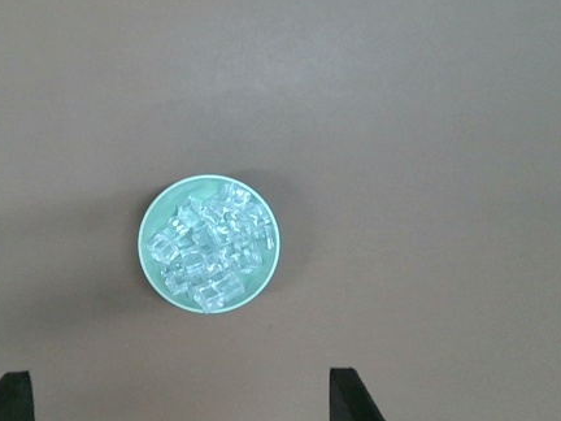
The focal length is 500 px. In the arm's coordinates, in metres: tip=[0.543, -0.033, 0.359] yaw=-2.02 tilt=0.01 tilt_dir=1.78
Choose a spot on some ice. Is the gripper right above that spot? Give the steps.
Ice: at (212, 244)
Where the gripper would land: (203, 217)
Gap right in the image ≈ 0.008 m
Gap up in the image ≈ -0.026 m
Image right, in the arm's axes = (cos(yaw), sin(yaw)) = (cos(-2.02), sin(-2.02)) = (-0.434, -0.901)
Image up, in the arm's axes = (-sin(yaw), cos(yaw)) = (0.901, -0.434)
Move = gap right × image right + gap up × image up = 0.008 × (-0.434, -0.901) + (-0.026) × (0.901, -0.434) = (-0.027, 0.004) m
New position = tip + move = (0.543, -0.033) + (-0.027, 0.004) = (0.516, -0.029) m
Distance to move = √((-0.027)² + 0.004²) = 0.027 m
Lined up (within 0.02 m)? 0.027 ≥ 0.02, so no
